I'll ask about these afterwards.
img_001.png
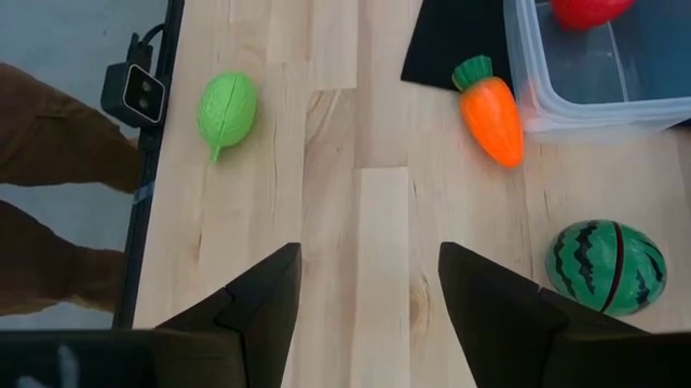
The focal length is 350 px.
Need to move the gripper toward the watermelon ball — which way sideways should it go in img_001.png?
right
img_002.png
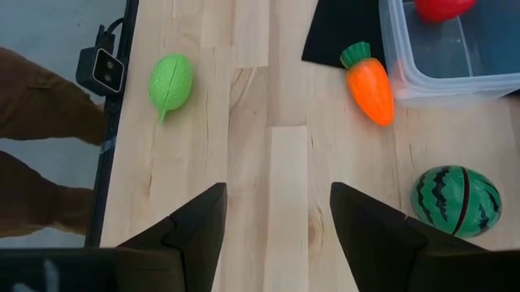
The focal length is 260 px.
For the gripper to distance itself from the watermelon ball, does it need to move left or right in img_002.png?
left
